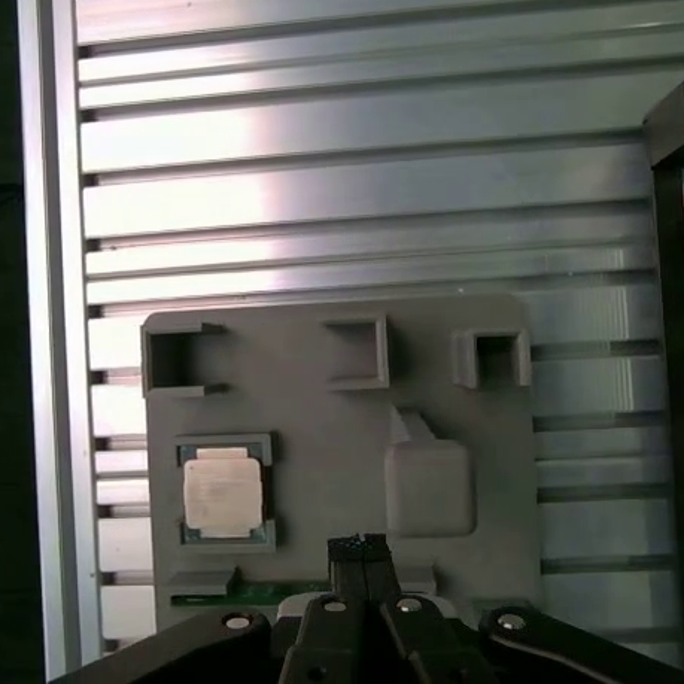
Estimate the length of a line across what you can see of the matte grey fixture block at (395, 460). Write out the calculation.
Actual size ≈ 21.8 cm
Edges: (149, 474), (534, 453)
Size in pixels = √((534 - 149)² + (474 - 453)²) = 386 px
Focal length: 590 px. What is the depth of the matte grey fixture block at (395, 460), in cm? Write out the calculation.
Depth = focal length × actual size / size in pixels = 590 × 21.8 / 386 = 33.3 cm
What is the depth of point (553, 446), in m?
0.330
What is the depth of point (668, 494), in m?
0.323
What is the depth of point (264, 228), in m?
0.348
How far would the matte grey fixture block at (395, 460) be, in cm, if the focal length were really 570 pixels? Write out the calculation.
Depth = focal length × actual size / size in pixels = 570 × 21.8 / 386 = 32.2 cm
